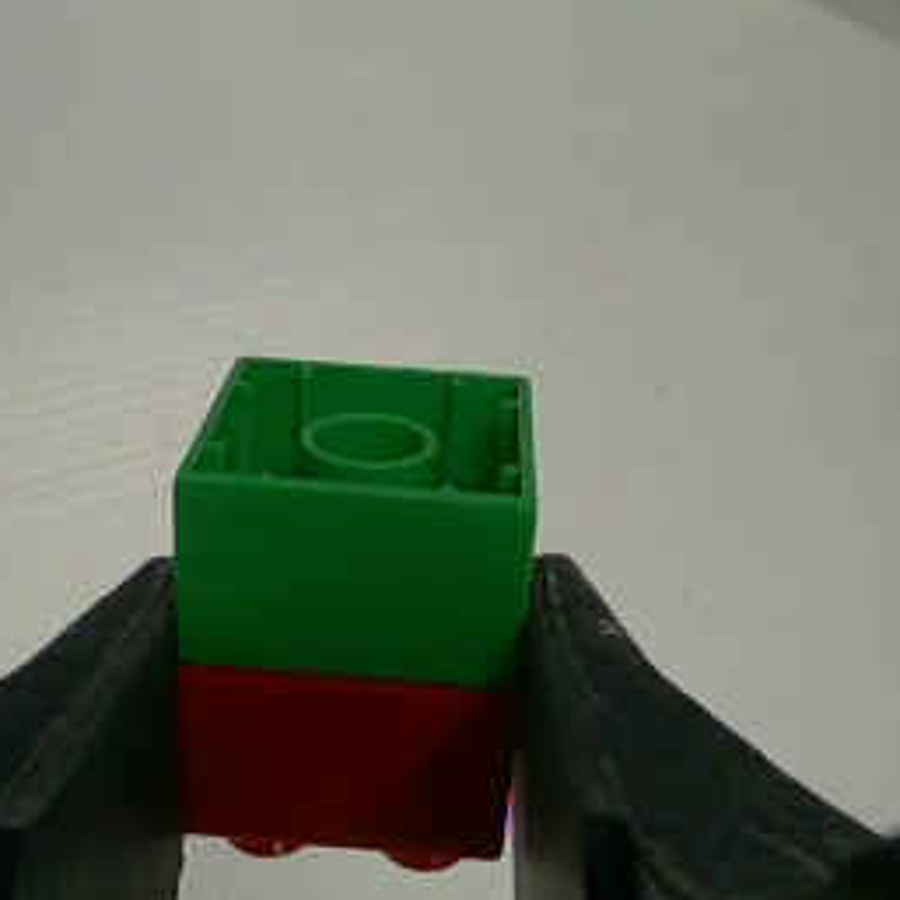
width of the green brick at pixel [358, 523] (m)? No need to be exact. 0.03 m
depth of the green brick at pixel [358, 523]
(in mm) 118 mm
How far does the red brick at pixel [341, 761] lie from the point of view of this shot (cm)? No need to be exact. 13 cm
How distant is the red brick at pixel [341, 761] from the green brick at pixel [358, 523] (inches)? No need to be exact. 1 in
